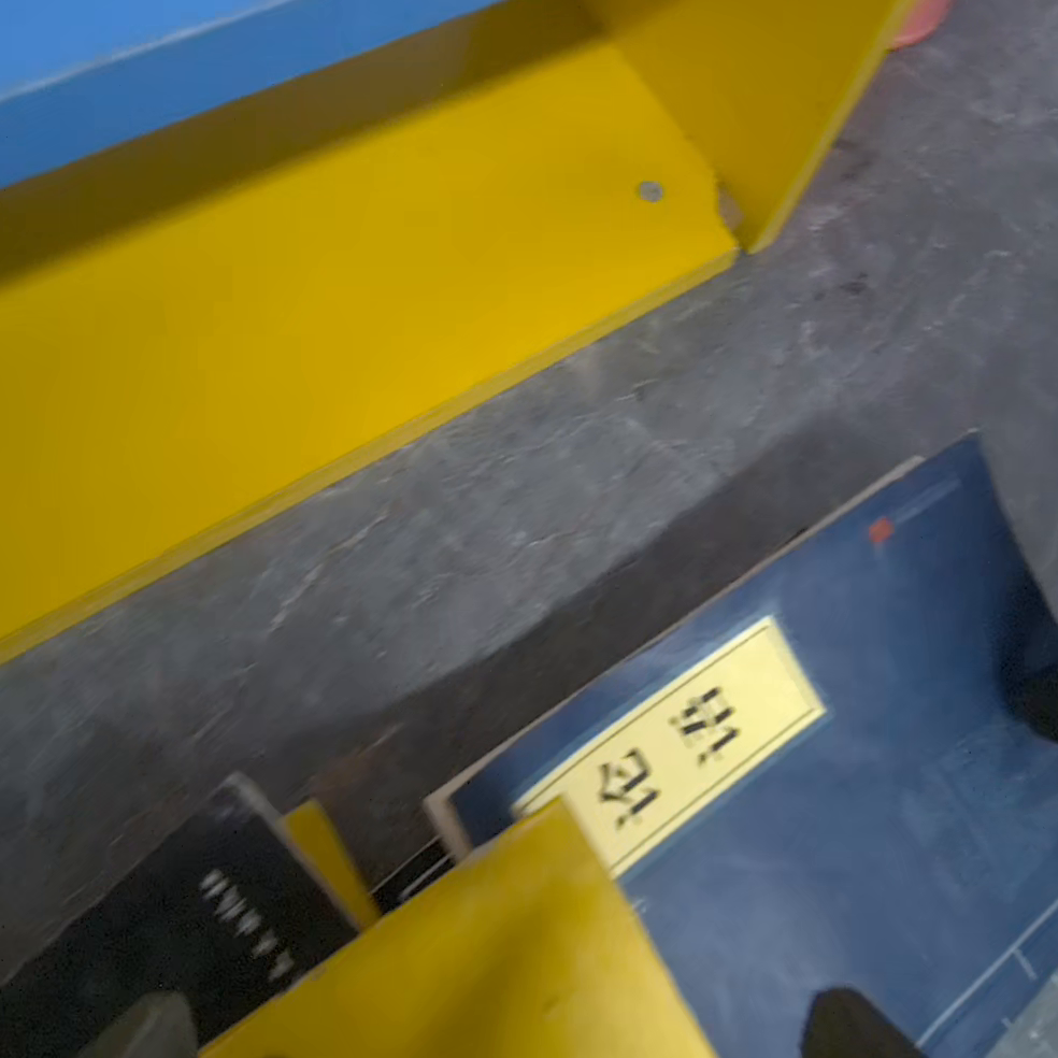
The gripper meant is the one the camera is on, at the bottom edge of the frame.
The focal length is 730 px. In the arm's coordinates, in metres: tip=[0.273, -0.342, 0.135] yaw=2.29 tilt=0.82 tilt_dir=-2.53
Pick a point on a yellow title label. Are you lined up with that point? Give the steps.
Yellow title label: pixel (691, 741)
Where the gripper would land if lowered vertically: (445, 1003)
Error right in the picture ≈ 0.070 m
Error up in the picture ≈ 0.057 m
Picture right, in the arm's axes = (cos(yaw), sin(yaw)) = (cos(2.29), sin(2.29)) = (-0.659, 0.752)
Picture up, in the arm's axes = (-sin(yaw), cos(yaw)) = (-0.752, -0.659)
Move = error right × picture right + error up × picture up = 0.070 × (-0.659, 0.752) + 0.057 × (-0.752, -0.659) = (-0.089, 0.015) m
New position = tip + move = (0.273, -0.342) + (-0.089, 0.015) = (0.184, -0.327) m
Length of the move = √((-0.089)² + 0.015²) = 0.090 m
Lined up (within 0.02 m)? 0.090 ≥ 0.02, so no
